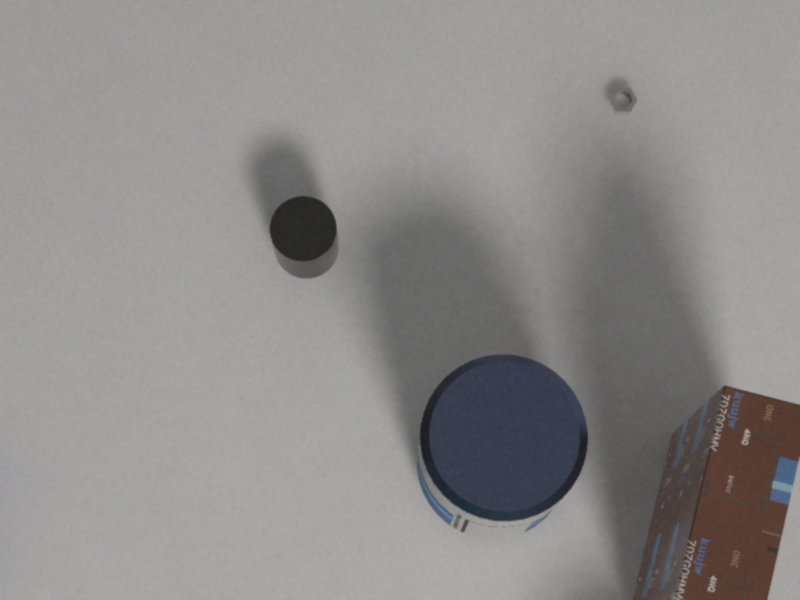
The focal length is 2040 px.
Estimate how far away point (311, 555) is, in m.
0.990
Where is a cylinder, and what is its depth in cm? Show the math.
Location: (304, 237)
Endpoints: (272, 243), (336, 231)
Size in pixels = √((336 − 272)² + (243 − 231)²) = 65 px
True size ≈ 3.2 cm
Distance from the camera = focal length × true size / size in pixels = 2040 × 3.2 / 65 = 100.4 cm
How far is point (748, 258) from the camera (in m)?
1.019
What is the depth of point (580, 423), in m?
0.894
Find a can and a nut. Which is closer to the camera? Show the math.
Can: at (500, 445), depth ≈ 89.0 cm
Nut: at (622, 92), depth ≈ 103.1 cm
Compare the depths: 89.0 < 103.1
Answer: can
